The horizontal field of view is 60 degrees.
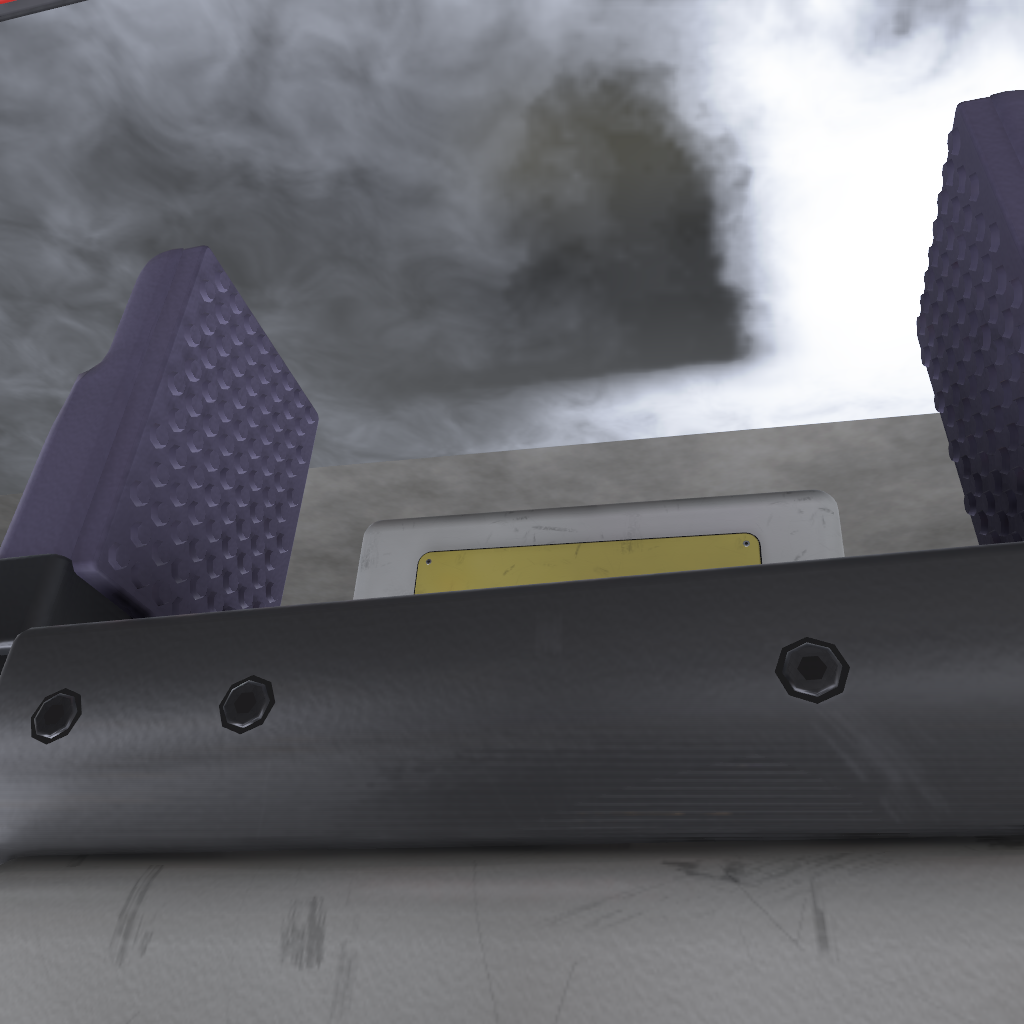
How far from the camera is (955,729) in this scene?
0.06 meters

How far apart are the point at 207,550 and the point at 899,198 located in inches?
19.58

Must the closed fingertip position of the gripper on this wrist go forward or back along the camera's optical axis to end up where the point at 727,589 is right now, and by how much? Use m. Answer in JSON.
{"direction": "back", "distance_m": 0.061}

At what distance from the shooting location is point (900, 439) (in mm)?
2069

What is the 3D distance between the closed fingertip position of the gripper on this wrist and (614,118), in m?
0.39

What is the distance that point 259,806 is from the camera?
0.216ft

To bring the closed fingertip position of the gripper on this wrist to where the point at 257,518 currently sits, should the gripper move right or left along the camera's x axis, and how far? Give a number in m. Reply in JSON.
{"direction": "left", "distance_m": 0.045}

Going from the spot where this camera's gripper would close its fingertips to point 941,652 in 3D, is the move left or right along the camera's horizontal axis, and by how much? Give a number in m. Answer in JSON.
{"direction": "right", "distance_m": 0.020}

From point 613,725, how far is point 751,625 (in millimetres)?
12

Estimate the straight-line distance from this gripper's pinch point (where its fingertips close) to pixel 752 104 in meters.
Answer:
0.39

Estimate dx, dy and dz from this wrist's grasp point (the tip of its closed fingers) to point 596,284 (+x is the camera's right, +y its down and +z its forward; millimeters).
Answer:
(46, -115, 447)

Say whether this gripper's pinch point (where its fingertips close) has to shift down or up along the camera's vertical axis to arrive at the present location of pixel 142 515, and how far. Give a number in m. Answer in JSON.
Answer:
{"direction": "down", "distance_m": 0.032}

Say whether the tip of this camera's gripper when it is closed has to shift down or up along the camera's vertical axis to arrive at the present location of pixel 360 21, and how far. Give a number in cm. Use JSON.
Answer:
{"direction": "up", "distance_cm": 20.5}

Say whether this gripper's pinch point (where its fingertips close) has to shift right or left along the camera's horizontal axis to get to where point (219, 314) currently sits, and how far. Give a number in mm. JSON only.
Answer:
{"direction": "left", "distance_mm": 49}

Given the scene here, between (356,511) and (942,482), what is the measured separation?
1.55 meters

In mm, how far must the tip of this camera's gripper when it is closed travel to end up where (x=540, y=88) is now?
376

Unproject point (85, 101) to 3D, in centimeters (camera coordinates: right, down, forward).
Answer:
(-22.9, -22.1, 47.9)

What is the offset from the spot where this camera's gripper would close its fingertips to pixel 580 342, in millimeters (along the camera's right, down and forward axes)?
(39, -87, 498)

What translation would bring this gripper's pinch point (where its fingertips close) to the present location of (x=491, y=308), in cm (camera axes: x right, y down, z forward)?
(-2.3, -10.5, 47.3)

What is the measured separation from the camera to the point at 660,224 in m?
0.53
